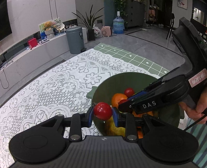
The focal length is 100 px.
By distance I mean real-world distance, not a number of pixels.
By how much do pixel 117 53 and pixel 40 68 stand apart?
4.036 ft

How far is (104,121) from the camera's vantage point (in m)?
0.202

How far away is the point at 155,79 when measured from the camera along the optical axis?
0.231 meters

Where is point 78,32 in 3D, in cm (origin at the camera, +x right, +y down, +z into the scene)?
(-35.5, -76.2, 118.5)

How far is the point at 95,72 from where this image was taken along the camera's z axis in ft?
1.258

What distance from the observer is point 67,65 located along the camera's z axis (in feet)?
1.422

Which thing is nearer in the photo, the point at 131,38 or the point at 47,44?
the point at 47,44

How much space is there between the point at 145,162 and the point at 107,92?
205 mm

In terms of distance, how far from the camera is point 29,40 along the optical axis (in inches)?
41.45

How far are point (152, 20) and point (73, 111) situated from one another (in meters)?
5.074

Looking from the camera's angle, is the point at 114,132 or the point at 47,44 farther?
the point at 47,44

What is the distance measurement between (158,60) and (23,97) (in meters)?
1.548

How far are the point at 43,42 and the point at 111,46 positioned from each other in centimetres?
118.5

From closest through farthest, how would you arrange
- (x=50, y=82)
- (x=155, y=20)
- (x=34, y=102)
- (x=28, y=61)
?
(x=34, y=102) → (x=50, y=82) → (x=28, y=61) → (x=155, y=20)

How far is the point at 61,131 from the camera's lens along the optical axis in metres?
0.072

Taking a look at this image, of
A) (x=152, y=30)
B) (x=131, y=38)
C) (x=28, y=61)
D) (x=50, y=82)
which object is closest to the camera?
(x=50, y=82)

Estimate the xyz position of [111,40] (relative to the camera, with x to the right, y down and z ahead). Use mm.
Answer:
(157, -890, 1735)

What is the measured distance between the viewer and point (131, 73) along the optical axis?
249 mm

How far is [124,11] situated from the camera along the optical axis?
73.97 inches

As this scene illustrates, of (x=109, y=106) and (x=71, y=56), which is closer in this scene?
(x=109, y=106)

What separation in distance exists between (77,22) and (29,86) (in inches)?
68.10

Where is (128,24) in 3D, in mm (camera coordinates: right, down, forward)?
(675, -1707, 2193)

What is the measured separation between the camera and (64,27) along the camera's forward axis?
52.01 inches
